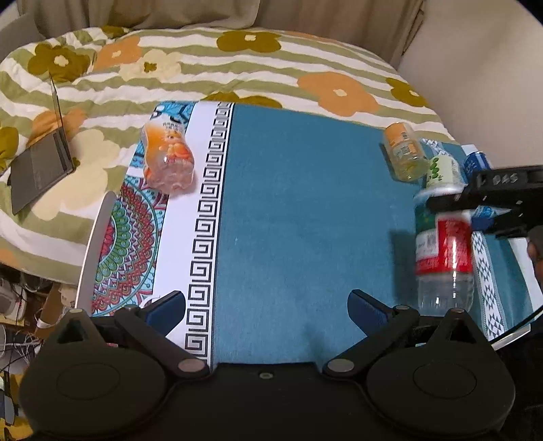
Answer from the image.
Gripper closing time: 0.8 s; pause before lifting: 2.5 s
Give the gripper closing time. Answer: The gripper closing time is 0.8 s.
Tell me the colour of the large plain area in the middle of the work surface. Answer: It is blue.
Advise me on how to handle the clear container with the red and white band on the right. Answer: Grip it gently around its sides and keep it upright, so that it isn't crushed or tipped over.
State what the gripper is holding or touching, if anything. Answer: The gripper at the bottom edge doesn't appear to be holding anything, as the space between its dark jaws shows only the blue surface.
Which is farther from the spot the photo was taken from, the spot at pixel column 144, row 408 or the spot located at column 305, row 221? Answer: The spot located at column 305, row 221.
